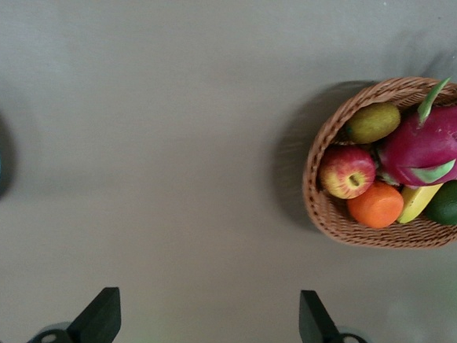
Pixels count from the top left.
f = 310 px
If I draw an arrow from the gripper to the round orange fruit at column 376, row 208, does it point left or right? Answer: Right
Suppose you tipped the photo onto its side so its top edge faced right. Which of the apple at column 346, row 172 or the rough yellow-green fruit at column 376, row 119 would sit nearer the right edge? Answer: The rough yellow-green fruit
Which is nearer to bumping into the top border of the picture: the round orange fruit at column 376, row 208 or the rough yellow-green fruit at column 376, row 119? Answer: The rough yellow-green fruit
